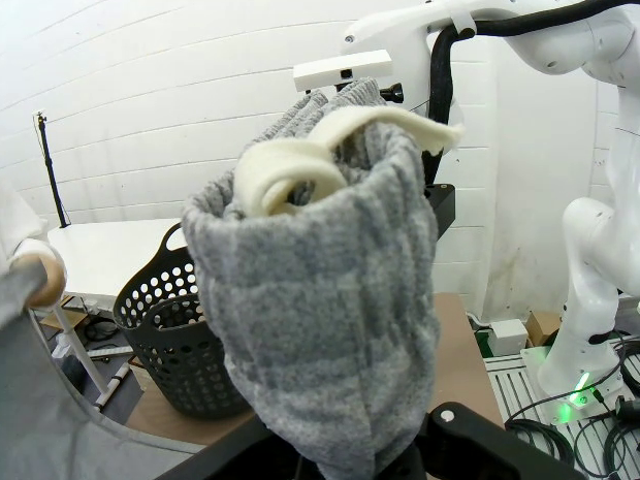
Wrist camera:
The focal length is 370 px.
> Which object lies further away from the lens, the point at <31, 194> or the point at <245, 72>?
the point at <31, 194>
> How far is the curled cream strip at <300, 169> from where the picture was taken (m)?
~0.07 metres
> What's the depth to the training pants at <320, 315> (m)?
~0.06 metres
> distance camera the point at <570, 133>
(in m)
~1.35 metres
